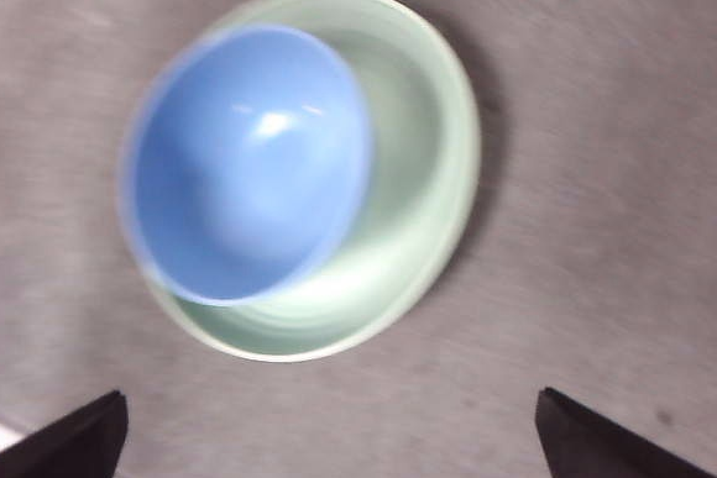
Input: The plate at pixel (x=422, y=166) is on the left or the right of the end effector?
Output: The side of the gripper that the plate at pixel (x=422, y=166) is on is the right.
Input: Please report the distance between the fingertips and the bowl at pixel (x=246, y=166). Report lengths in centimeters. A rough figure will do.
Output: The gap from the gripper tips to the bowl at pixel (x=246, y=166) is around 23 cm.
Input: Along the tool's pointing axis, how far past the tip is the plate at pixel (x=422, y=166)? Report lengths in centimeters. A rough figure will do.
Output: The axial distance from the jaws to the plate at pixel (x=422, y=166) is 19 cm.
